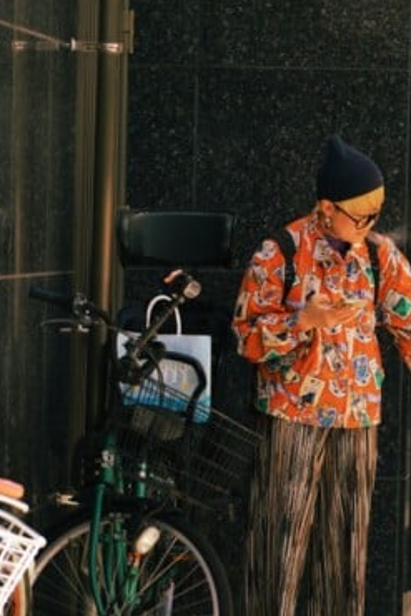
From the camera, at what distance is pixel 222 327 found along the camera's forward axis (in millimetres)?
7973

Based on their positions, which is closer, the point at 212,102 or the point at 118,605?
the point at 118,605

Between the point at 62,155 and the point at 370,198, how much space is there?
108cm

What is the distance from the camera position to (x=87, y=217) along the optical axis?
314 inches

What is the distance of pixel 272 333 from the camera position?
7.29 m

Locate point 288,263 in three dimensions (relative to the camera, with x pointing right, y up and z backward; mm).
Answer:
(275, 146, -7391)

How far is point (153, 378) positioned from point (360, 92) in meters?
1.82

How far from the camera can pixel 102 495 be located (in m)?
6.76

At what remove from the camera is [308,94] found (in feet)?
27.9

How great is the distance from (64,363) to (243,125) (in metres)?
1.41

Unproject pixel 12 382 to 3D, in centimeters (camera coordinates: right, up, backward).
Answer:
(-60, -23, -697)

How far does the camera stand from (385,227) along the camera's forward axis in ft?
27.7

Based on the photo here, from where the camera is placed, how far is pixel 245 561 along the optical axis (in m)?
7.64

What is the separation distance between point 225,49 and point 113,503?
2419 mm

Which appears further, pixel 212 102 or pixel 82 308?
pixel 212 102

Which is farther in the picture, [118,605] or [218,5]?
[218,5]

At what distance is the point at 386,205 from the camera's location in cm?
843

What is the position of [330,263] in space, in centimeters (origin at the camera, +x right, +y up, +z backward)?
(42, 15, -744)

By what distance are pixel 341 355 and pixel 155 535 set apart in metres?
1.14

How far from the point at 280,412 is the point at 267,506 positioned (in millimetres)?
341

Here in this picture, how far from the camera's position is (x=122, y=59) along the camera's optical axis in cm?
853
